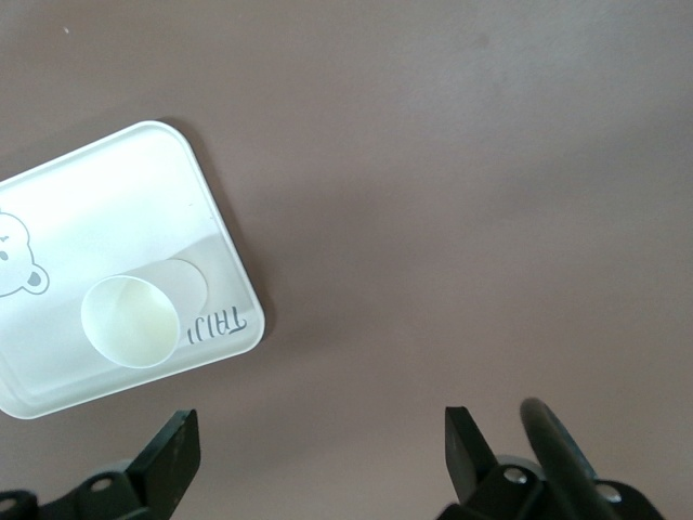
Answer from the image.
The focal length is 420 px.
What depth would a depth sensor at the camera report for the spot at pixel (75,83)?
0.349 m

What's the distance from my viewpoint to the tray at (119,195)? Answer "unknown" if you can't see it.
0.370 m

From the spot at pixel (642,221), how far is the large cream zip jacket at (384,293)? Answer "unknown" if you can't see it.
unknown

